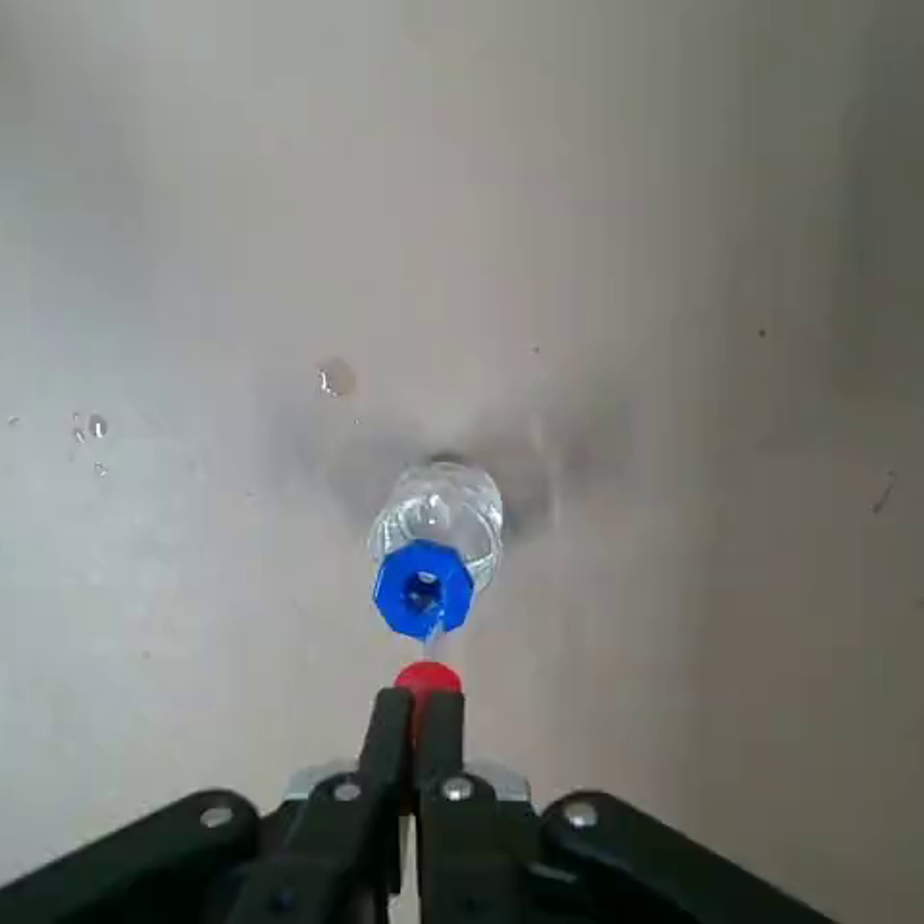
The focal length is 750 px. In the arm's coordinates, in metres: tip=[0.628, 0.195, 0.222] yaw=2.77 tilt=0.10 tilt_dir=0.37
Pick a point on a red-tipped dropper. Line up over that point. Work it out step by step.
Red-tipped dropper: at (426, 680)
Where the gripper would land: (466, 555)
Error right in the picture: about 0.000 m
Error up in the picture: about 0.010 m, after correcting for the viewing angle (in raw pixels, the point is below the landing spot)
Picture right, in the arm's axes = (cos(yaw), sin(yaw)) = (cos(2.77), sin(2.77)) = (-0.932, 0.363)
Picture up, in the arm's axes = (-sin(yaw), cos(yaw)) = (-0.363, -0.932)
Move = error right * picture right + error up * picture up = 0.000 * (-0.932, 0.363) + 0.010 * (-0.363, -0.932) = (-0.004, -0.009) m
New position = tip + move = (0.628, 0.195) + (-0.004, -0.009) = (0.624, 0.186) m
Length of the move = sqrt((-0.004)^2 + (-0.009)^2) = 0.010 m
Lined up to begin with (within 0.02 m)? 0.010 < 0.02, so yes
